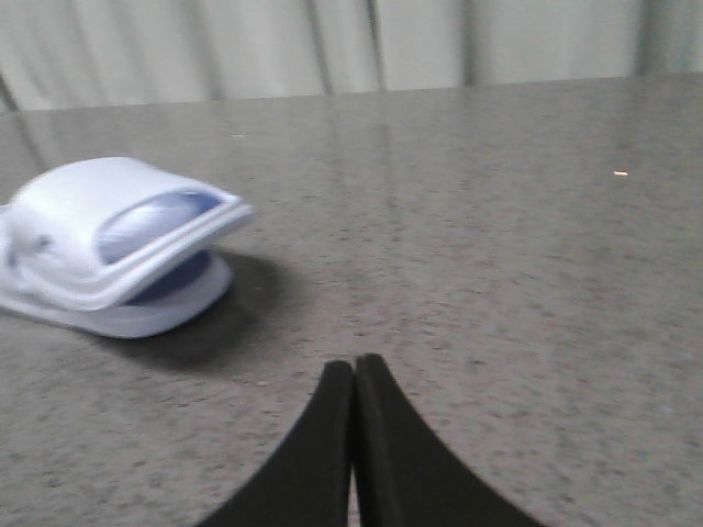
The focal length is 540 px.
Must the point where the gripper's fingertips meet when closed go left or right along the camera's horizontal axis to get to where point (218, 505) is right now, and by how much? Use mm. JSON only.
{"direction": "left", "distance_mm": 57}

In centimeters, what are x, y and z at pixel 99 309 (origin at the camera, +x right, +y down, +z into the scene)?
(-12.1, 2.7, 25.6)

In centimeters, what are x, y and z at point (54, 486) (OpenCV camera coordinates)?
(-13.6, 10.6, 24.5)

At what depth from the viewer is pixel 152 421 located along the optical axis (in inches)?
10.53

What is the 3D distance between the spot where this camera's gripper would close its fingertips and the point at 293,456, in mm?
41

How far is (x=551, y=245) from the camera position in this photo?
325mm

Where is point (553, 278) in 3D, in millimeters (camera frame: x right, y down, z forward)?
(110, 14, 300)

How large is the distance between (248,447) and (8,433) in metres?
0.14

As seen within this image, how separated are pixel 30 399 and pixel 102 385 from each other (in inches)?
1.64

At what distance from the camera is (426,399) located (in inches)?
9.72

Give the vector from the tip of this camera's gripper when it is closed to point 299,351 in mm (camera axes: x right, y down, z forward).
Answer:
(-31, 22, 171)

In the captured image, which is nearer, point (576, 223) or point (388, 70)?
point (576, 223)

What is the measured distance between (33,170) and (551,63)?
58.2 cm

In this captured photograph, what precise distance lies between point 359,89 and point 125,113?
0.34 meters

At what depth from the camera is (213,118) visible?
2.176 ft

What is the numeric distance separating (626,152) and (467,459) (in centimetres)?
28.9

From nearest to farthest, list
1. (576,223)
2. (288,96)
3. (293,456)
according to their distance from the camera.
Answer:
(293,456) < (576,223) < (288,96)

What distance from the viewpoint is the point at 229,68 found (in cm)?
70.8

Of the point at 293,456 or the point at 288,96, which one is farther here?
the point at 288,96

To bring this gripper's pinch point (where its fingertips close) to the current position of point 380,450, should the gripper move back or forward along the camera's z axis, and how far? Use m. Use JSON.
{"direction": "back", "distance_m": 0.040}

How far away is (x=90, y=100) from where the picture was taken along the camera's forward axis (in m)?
0.82

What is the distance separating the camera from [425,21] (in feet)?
1.87

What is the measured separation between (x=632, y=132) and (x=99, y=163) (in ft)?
1.27

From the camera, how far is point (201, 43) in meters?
0.70

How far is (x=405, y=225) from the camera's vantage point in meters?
0.38

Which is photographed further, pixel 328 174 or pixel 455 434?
pixel 328 174

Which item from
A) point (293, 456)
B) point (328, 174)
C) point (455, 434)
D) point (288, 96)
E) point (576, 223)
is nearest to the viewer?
point (293, 456)
